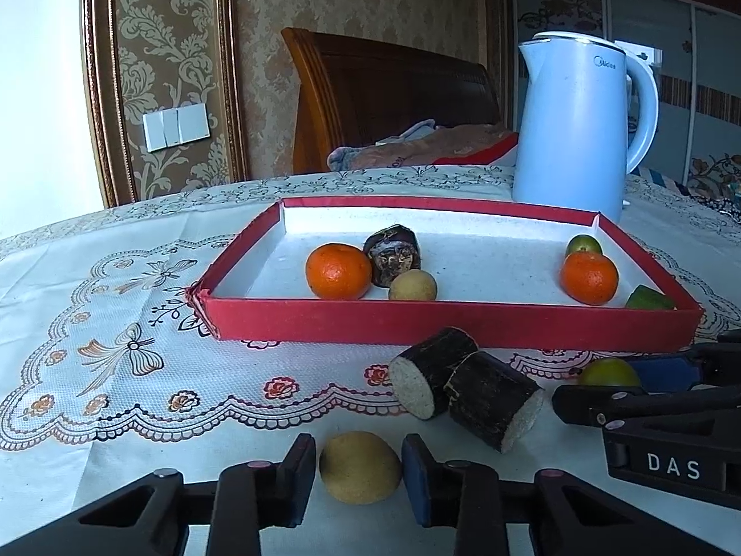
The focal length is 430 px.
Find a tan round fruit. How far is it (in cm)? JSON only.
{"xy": [357, 467], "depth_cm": 14.3}
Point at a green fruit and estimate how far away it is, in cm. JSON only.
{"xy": [605, 372], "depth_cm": 17.7}
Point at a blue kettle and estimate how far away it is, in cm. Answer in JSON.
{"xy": [573, 158], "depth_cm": 41.9}
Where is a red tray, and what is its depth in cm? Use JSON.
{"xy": [494, 256], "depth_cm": 34.4}
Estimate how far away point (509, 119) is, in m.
2.94
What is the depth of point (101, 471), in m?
0.17
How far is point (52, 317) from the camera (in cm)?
29.2
